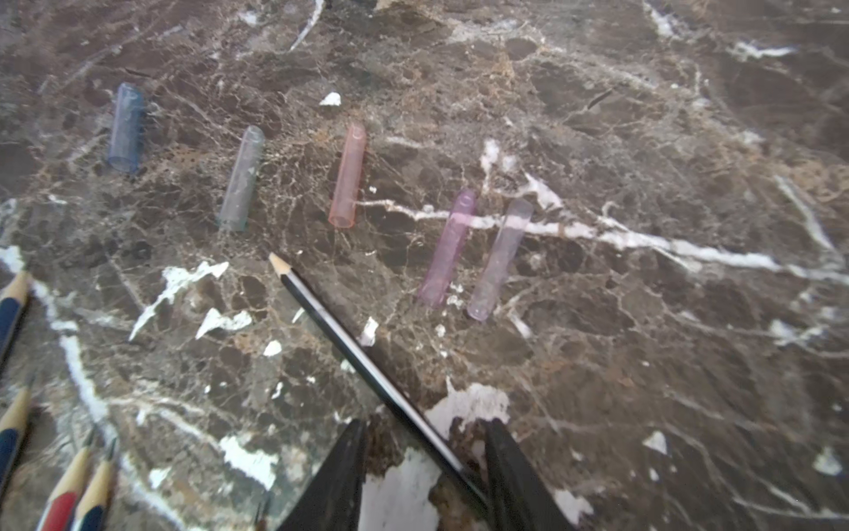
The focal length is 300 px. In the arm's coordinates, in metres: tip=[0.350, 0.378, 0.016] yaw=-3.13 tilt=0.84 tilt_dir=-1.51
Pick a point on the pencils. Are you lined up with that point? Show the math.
Pencils: pixel (367, 364)
Where the gripper would land if lowered straight down: (423, 434)
Error right in the image ≈ -0.021 m
Error up in the image ≈ 0.021 m
Image right, in the arm's axes = (cos(yaw), sin(yaw)) = (cos(-3.13), sin(-3.13)) = (-1.000, -0.012)
Image up, in the arm's axes = (-sin(yaw), cos(yaw)) = (0.012, -1.000)
Move = error right × image right + error up × image up = -0.021 × (-1.000, -0.012) + 0.021 × (0.012, -1.000) = (0.021, -0.021) m
New position = tip + move = (0.350, 0.378) + (0.021, -0.021) = (0.371, 0.357) m
Distance to move = √(0.021² + (-0.021)²) = 0.030 m
Lined up (within 0.02 m)? 0.030 ≥ 0.02, so no
